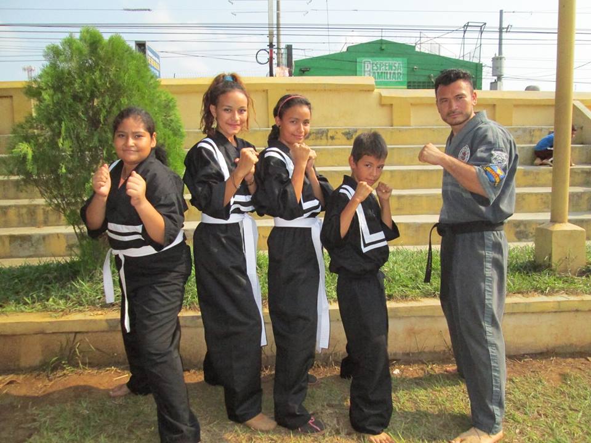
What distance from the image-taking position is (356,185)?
248 centimetres

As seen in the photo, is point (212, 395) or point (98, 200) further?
point (212, 395)

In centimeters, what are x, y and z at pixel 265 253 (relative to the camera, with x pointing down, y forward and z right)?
(30, 426, -28)

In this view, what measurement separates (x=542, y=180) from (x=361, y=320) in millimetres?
4714

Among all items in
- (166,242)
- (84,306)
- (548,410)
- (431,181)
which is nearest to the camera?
(166,242)

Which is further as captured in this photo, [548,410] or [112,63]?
[112,63]

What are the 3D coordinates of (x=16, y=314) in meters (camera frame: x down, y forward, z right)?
(0.62, 3.10, -1.87)

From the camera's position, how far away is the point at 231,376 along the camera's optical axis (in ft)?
8.00

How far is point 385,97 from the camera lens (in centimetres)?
725

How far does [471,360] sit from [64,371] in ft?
8.37

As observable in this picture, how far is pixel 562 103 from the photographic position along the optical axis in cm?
351

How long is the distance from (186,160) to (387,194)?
3.55ft

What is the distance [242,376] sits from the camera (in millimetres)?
2445

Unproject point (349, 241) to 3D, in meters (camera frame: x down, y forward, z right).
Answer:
(0.11, 2.44, 0.28)

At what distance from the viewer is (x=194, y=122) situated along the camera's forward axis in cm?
697

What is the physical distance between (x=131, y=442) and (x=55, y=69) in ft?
8.48

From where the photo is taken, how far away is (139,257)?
7.54 ft

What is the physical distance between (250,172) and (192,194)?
35 centimetres

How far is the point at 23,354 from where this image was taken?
10.1ft

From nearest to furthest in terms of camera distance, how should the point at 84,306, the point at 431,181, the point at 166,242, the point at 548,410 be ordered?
1. the point at 166,242
2. the point at 548,410
3. the point at 84,306
4. the point at 431,181

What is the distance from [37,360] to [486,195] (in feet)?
9.76

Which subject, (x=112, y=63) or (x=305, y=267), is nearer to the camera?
(x=305, y=267)

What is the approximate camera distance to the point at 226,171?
2.39m
